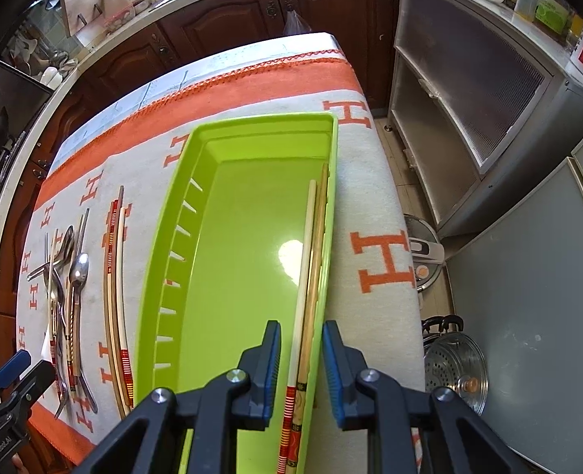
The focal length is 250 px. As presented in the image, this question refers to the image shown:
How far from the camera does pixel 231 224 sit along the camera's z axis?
19.6 cm

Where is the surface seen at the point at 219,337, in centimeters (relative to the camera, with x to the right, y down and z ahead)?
(-5.3, 7.2, 16.6)

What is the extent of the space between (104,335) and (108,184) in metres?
0.192

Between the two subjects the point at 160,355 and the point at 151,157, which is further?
the point at 151,157

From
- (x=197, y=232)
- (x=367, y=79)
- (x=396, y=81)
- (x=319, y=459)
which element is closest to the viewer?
(x=319, y=459)

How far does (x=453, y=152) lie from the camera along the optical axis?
1.720 feet

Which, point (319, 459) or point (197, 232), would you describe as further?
point (197, 232)

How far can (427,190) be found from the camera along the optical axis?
28.68 inches

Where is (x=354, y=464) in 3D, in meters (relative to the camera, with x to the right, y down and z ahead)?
(0.044, 0.158, 0.116)

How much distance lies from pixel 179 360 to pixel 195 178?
0.480ft

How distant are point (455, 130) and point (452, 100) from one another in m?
0.079

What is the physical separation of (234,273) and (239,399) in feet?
0.389

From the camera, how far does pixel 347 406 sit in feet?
0.214

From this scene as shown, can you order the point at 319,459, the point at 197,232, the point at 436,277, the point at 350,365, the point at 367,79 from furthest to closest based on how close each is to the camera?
1. the point at 367,79
2. the point at 436,277
3. the point at 197,232
4. the point at 319,459
5. the point at 350,365

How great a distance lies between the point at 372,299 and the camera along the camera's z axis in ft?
0.520

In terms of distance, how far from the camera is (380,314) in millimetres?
154

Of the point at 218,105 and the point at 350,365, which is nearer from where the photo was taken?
the point at 350,365

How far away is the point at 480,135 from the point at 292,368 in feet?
1.824

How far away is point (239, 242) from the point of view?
18.9cm

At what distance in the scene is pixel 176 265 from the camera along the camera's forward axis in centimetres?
17.2

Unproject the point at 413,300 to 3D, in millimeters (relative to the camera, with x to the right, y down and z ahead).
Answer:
(85, 43, 155)

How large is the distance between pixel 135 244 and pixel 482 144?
0.610 metres

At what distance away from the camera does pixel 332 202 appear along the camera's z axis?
5.39 inches
